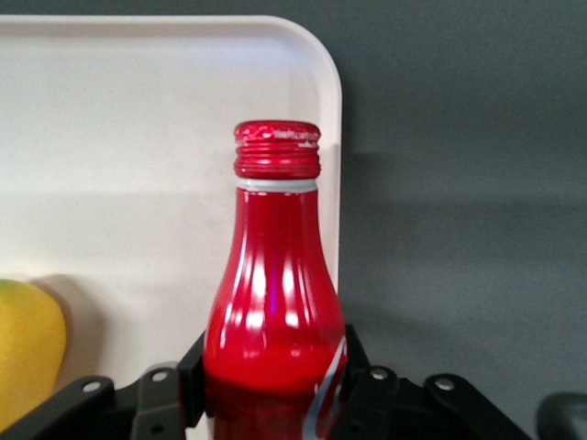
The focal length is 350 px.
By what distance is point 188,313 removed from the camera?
0.182 meters

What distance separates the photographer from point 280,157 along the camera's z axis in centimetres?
10.4

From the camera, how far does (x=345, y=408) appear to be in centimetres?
8.2

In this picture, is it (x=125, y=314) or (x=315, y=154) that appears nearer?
(x=315, y=154)

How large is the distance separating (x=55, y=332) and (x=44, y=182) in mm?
74

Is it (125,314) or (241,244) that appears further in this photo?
(125,314)

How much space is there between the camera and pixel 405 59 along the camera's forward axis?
0.553 feet

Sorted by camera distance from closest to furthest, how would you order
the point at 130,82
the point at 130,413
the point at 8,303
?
the point at 130,413
the point at 8,303
the point at 130,82

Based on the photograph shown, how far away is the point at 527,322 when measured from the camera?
0.595ft

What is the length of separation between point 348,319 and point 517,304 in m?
0.088

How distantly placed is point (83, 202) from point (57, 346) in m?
0.070

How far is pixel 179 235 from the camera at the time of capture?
0.178 m

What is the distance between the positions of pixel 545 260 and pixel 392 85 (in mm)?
118

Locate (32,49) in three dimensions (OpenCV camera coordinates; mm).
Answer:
(-128, -82, 169)

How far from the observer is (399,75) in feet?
0.555

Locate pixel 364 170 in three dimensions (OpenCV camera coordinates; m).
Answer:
(0.033, -0.024, 0.174)

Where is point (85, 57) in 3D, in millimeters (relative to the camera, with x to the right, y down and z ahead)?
(-102, -79, 169)

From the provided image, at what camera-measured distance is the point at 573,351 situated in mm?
182

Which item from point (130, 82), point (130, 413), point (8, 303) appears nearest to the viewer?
point (130, 413)

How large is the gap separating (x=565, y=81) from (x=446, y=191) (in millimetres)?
77

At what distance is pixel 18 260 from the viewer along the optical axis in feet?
0.591

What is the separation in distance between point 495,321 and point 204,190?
6.44 inches

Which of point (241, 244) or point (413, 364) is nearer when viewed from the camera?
point (241, 244)
